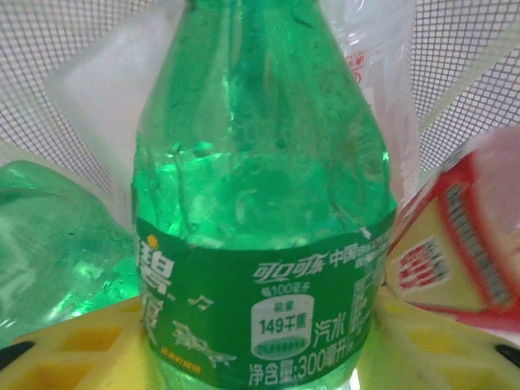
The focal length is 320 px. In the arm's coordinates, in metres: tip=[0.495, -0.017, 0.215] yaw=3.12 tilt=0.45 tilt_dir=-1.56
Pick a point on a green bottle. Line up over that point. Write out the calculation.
Green bottle: pixel (260, 211)
Spot straight below the gripper: (263, 309)
Offset right in the picture ≈ 0.000 m
Offset up in the picture ≈ 0.031 m
Picture right, in the arm's axes = (cos(yaw), sin(yaw)) = (cos(3.12), sin(3.12)) = (-1.000, 0.022)
Picture up, in the arm's axes = (-sin(yaw), cos(yaw)) = (-0.022, -1.000)
Move = offset right · picture right + offset up · picture up = 0.000 · (-1.000, 0.022) + 0.031 · (-0.022, -1.000) = (-0.001, -0.031) m
Goal = tip + move = (0.495, -0.017) + (-0.001, -0.031) = (0.494, -0.048) m
Distance to move = √((-0.001)² + (-0.031)²) = 0.031 m
Lined up before the move (within 0.02 m)? 0.031 ≥ 0.02, so no
